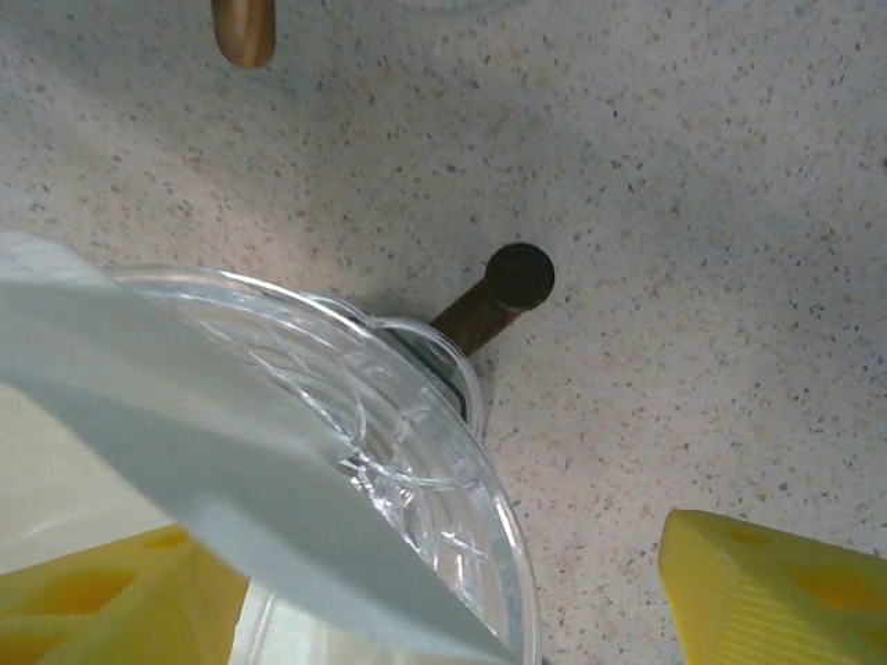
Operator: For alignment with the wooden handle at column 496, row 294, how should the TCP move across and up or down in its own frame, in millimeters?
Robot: 12 millimeters right and 17 millimeters up
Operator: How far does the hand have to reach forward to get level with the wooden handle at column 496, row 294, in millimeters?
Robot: 72 millimeters
